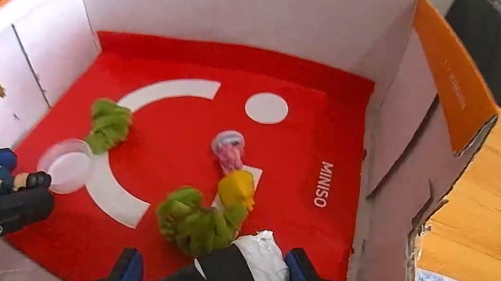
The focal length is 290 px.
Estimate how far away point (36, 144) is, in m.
0.20
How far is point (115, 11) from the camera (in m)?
0.22
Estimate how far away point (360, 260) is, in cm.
14.4
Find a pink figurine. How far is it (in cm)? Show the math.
Position in the image: (228, 145)
Endpoints: (216, 156), (244, 146)
Size in pixels = sqrt((244 - 216)**2 + (156 - 146)**2) = 30 px
Actual size ~ 1.8 cm
Depth = focal length * actual size / size in pixels = 290 * 1.8 / 30 = 17.4 cm
